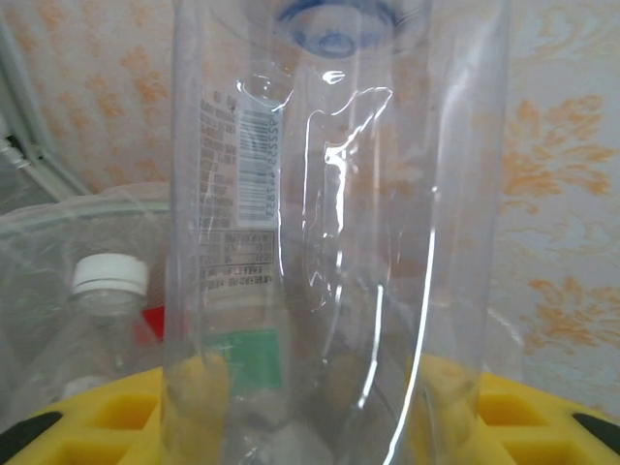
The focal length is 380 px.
Which is further into the scene, pixel (130, 300) or pixel (76, 356)?
1. pixel (130, 300)
2. pixel (76, 356)
2. pixel (76, 356)
Find the depth of pixel (33, 364).
1. 0.202 m
2. 0.329 m
1. 0.202 m
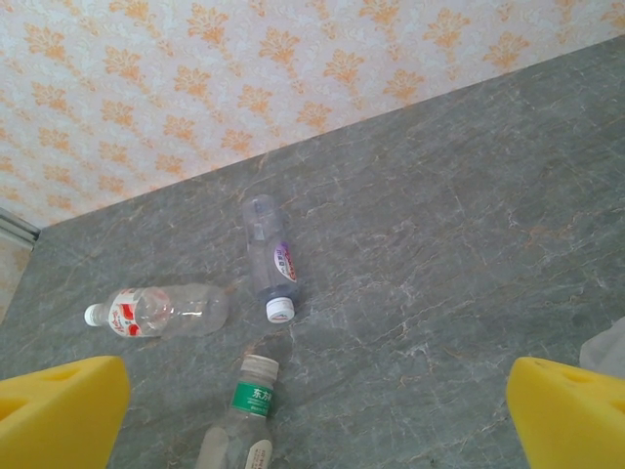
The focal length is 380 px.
Which is further into the scene, pixel (277, 153) or pixel (354, 410)?
1. pixel (277, 153)
2. pixel (354, 410)
1. pixel (277, 153)
Find the depth of pixel (250, 424).
1. 0.187 m
2. 0.381 m
3. 0.774 m
2. 0.381 m
